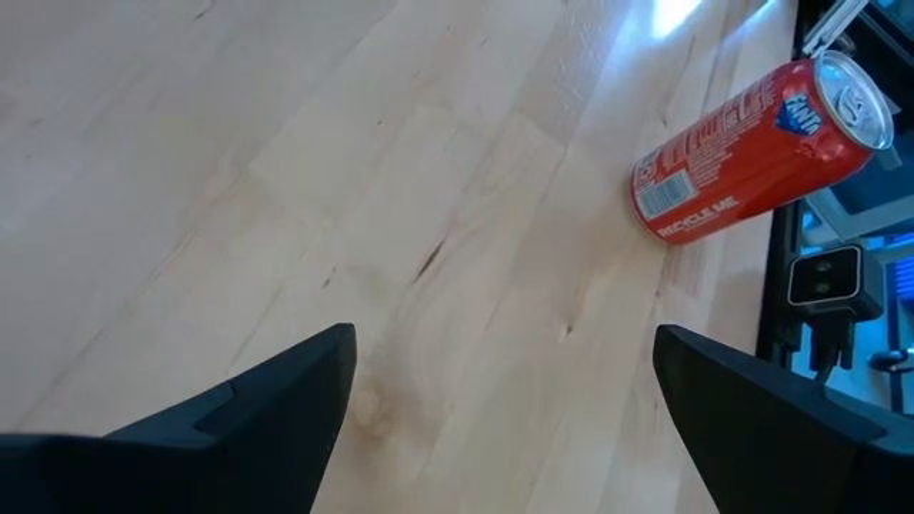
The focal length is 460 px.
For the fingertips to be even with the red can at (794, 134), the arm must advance 0.125 m.
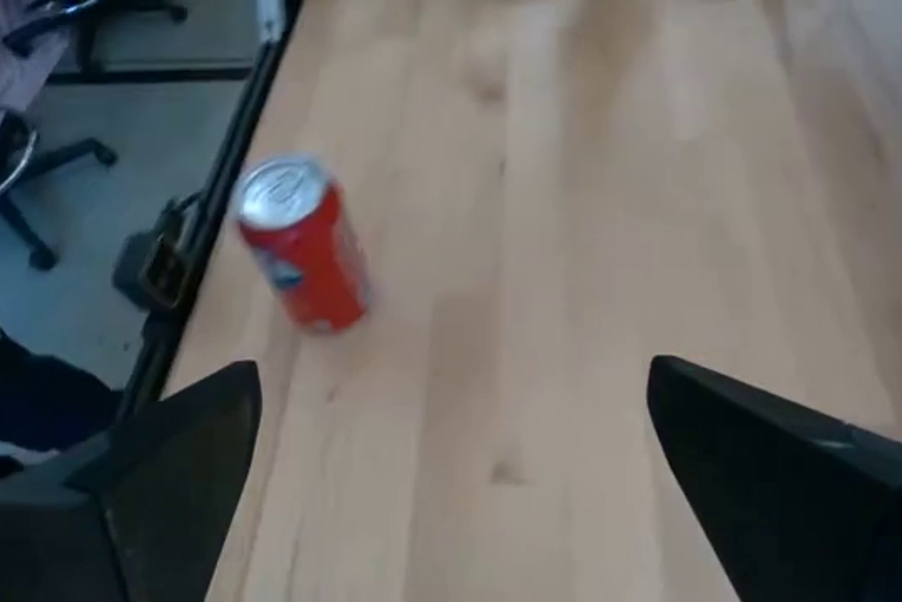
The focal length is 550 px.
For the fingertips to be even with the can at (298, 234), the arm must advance 0.195 m.
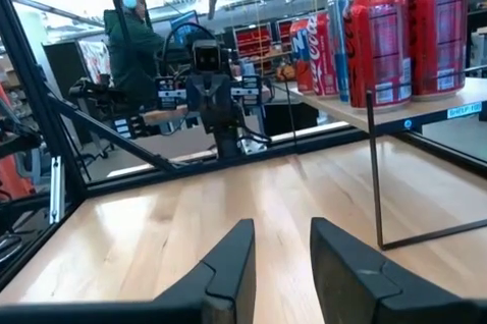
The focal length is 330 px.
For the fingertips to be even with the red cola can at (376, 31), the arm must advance 0.263 m.
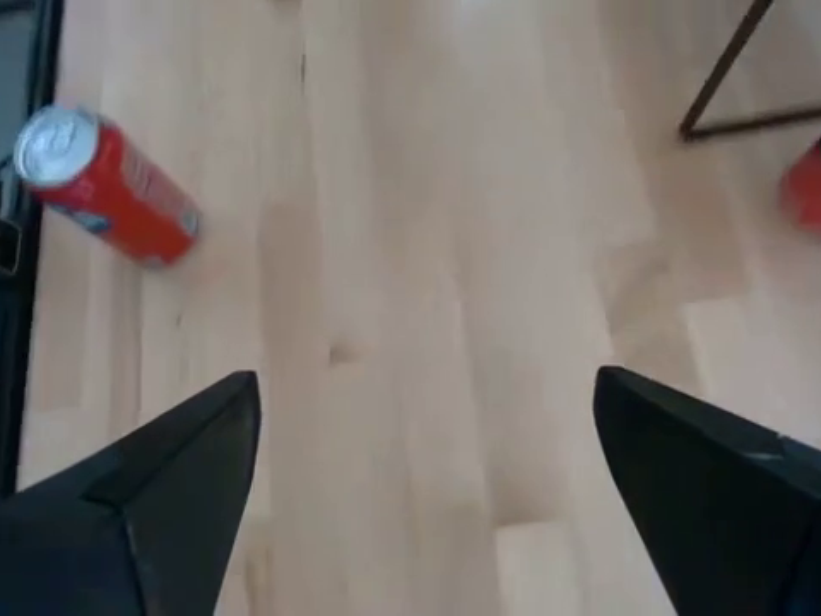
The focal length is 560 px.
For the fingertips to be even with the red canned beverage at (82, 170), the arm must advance 0.226 m.
